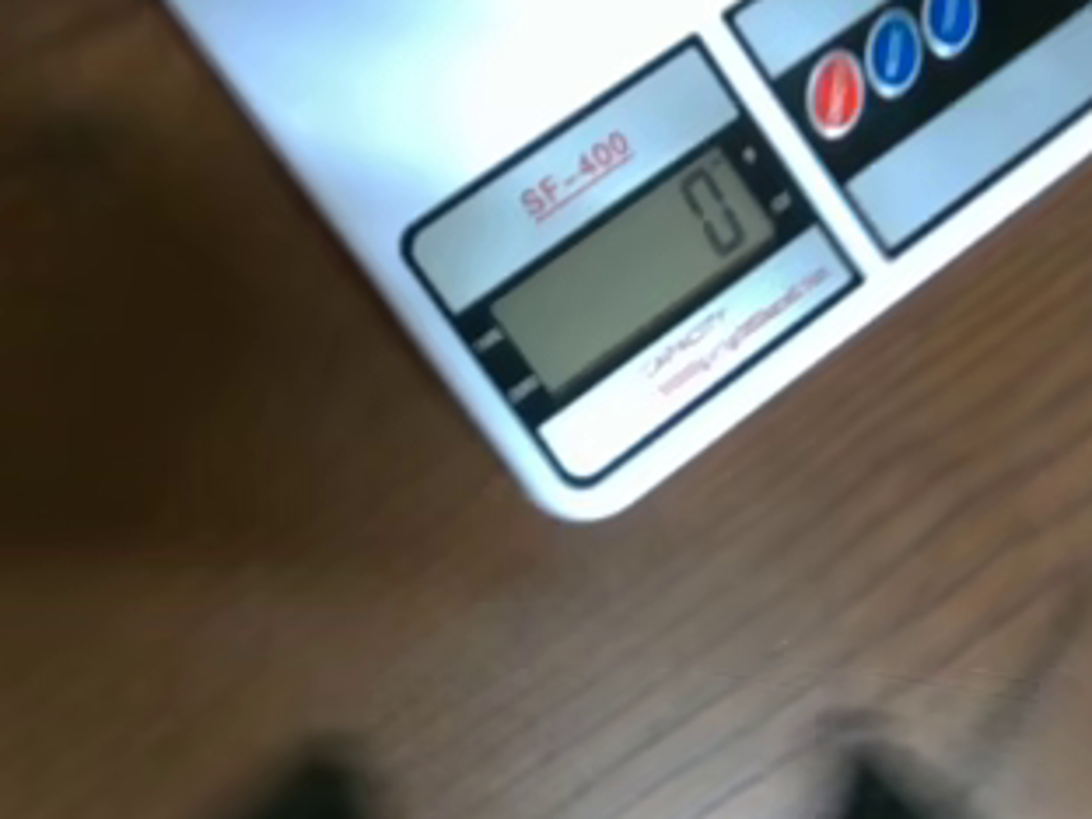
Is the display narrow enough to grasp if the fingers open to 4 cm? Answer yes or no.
Yes.
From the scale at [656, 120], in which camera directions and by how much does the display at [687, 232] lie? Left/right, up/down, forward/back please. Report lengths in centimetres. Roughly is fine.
1 right, 2 down, 0 forward
